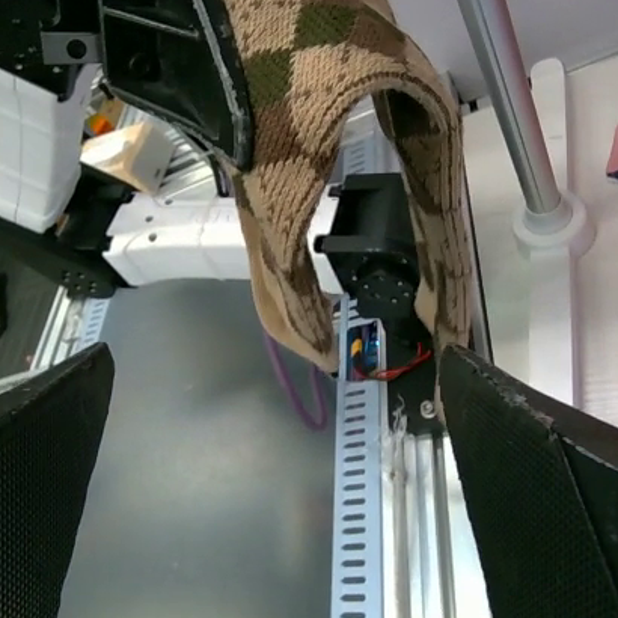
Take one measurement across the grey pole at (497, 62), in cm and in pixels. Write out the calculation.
Real span ≈ 2.4 cm
Edge pixels: (481, 67), (520, 56)
Apparent span = √((520 − 481)² + (67 − 56)²) = 41 px
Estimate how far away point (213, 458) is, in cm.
53.7
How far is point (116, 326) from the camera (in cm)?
73.2
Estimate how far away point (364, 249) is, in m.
0.375
